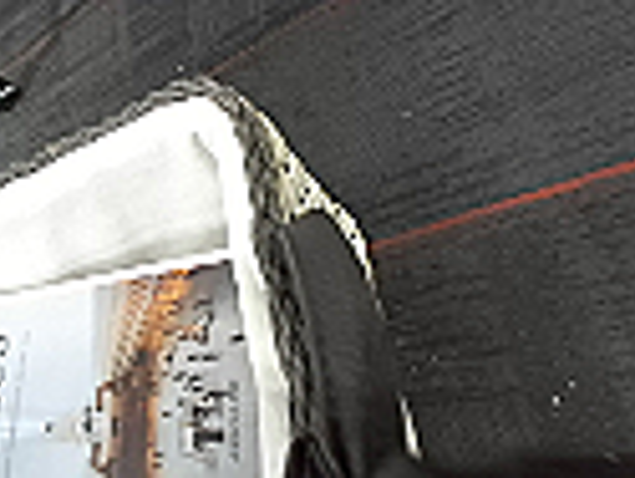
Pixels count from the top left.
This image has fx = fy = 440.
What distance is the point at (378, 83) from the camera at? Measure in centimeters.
Roughly 53 centimeters.
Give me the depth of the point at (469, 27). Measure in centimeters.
Roughly 50 centimeters from the viewpoint.
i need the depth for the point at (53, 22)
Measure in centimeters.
84 centimeters, roughly.
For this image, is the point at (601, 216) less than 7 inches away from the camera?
No.
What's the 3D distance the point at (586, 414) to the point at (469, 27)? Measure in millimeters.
I get 392 millimeters.
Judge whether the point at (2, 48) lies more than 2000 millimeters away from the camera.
No.
